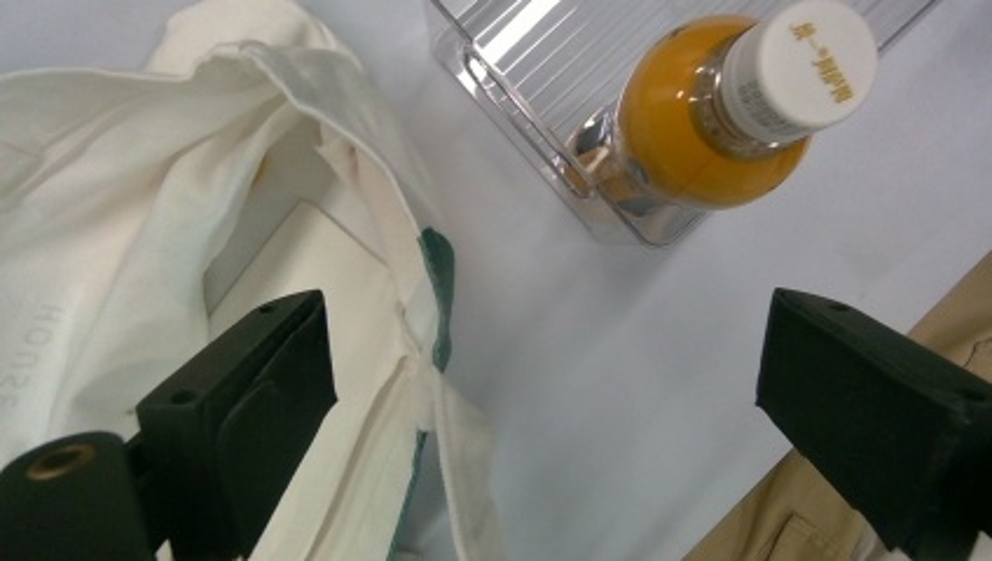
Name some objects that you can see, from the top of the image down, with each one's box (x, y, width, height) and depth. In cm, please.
1. clear plastic tray: [428, 0, 510, 248]; 27.5 cm
2. orange juice bottle: [594, 0, 283, 217]; 13.4 cm
3. white canvas tote bag: [0, 0, 503, 561]; 21.4 cm

